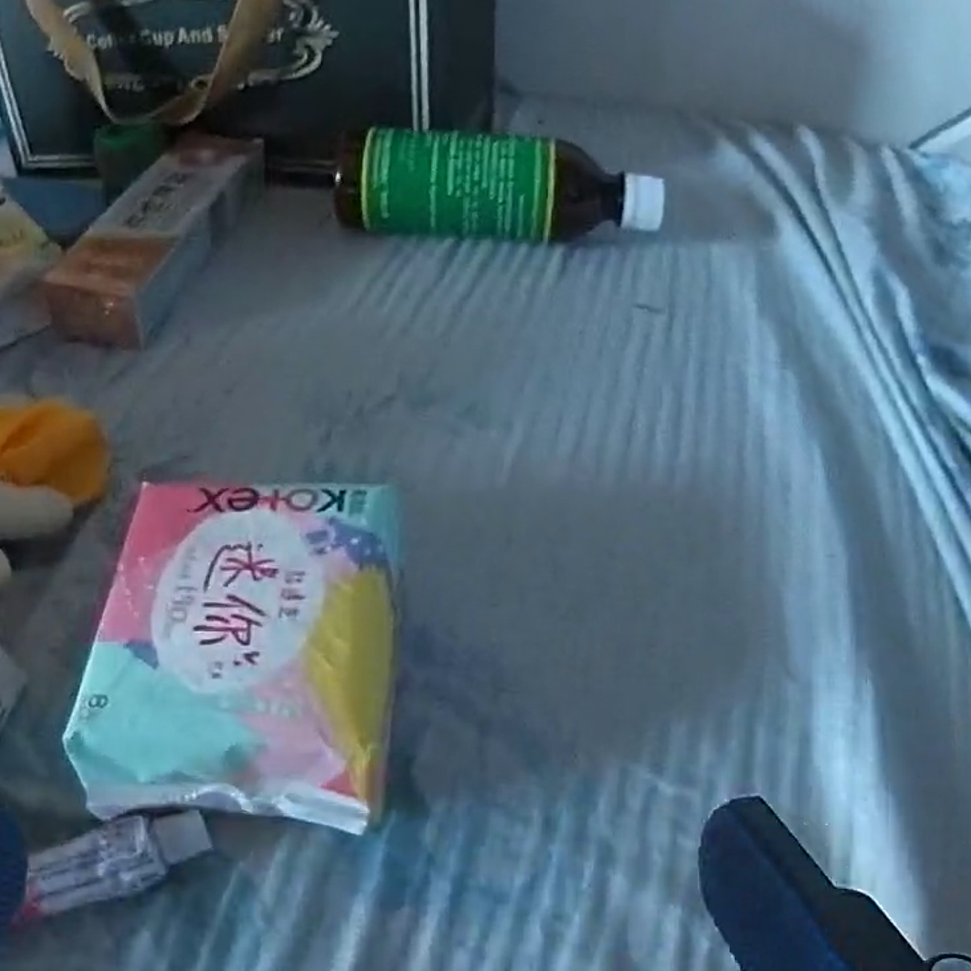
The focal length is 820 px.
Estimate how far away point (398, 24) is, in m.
0.305
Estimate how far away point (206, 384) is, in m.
0.301
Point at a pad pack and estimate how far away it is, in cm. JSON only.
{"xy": [246, 647], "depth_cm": 17.7}
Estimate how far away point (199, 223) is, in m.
0.334
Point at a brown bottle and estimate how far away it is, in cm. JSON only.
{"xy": [486, 183], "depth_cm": 31.8}
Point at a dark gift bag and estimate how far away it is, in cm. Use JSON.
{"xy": [234, 1], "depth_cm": 31.1}
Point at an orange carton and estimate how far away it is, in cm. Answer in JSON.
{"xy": [153, 242], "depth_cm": 31.7}
